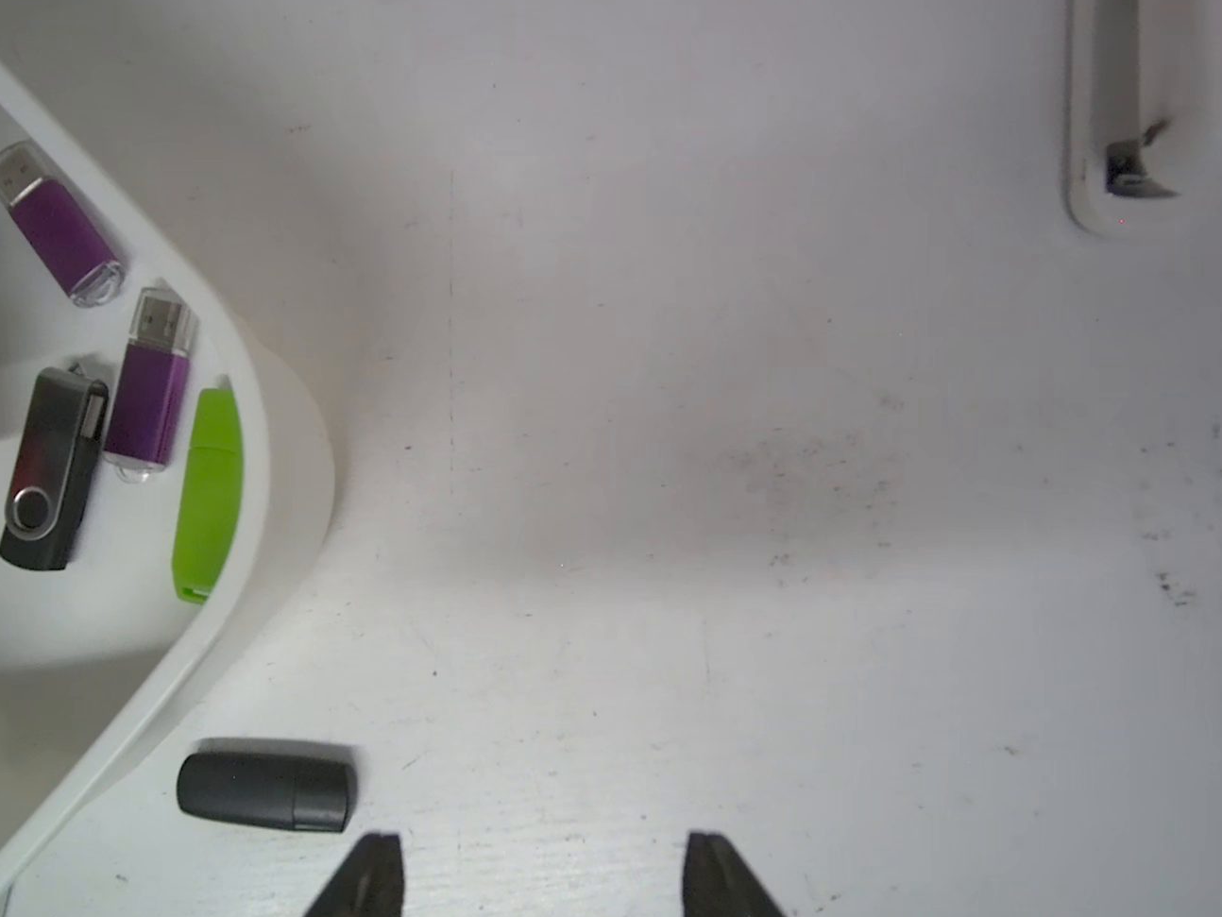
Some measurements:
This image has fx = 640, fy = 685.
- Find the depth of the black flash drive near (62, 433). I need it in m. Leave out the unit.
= 0.186
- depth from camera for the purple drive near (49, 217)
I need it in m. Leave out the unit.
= 0.191
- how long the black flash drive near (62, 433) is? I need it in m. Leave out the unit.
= 0.056
